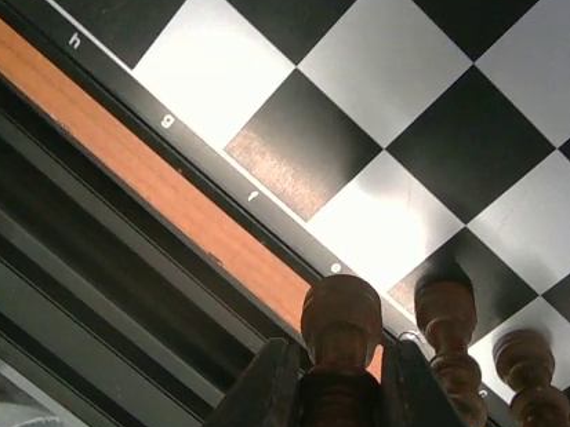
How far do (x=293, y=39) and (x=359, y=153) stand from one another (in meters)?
0.035

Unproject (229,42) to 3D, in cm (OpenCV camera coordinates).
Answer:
(-1.4, -4.4, 13.8)

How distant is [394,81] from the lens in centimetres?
13.4

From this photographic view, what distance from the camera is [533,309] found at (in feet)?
0.502

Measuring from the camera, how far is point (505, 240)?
146 millimetres

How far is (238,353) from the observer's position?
0.227 metres

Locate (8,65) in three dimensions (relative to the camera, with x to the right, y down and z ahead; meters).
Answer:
(-0.085, -0.046, 0.172)

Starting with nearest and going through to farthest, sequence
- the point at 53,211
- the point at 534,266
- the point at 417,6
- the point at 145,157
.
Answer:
the point at 417,6 < the point at 534,266 < the point at 145,157 < the point at 53,211

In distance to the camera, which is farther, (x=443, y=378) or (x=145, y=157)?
(x=145, y=157)

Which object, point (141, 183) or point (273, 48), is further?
point (141, 183)

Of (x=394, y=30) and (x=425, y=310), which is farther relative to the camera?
(x=425, y=310)

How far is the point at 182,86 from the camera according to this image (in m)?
0.146

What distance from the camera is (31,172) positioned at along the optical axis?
8.41 inches

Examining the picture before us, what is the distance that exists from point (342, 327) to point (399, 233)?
56 mm

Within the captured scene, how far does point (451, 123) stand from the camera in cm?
13.5

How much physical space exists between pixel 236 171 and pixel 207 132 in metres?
0.013

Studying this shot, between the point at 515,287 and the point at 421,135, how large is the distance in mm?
53

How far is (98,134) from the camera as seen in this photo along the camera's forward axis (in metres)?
0.175

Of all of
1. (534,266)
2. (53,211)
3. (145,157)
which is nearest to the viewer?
(534,266)

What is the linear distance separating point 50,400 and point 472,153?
19.4 cm

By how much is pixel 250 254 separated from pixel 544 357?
0.313 ft

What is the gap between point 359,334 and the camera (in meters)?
0.101

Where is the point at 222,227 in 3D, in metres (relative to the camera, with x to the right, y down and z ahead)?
(-0.020, 0.004, 0.180)
